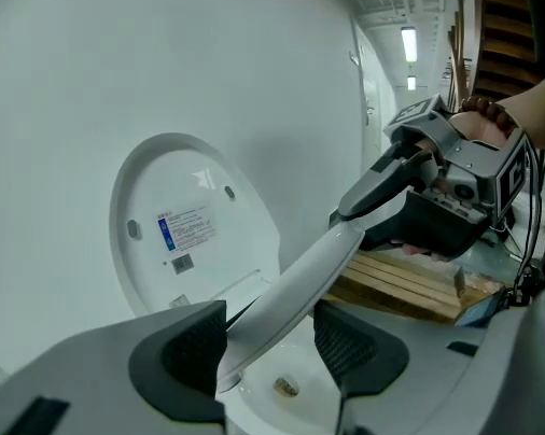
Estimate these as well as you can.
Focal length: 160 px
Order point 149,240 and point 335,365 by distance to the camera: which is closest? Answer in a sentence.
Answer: Point 335,365 is nearer.
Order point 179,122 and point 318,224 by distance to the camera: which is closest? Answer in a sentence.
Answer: Point 179,122 is nearer.
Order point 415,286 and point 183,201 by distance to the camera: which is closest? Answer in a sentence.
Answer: Point 183,201 is nearer.
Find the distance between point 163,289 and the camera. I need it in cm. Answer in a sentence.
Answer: It's roughly 34.1 cm from the lens.
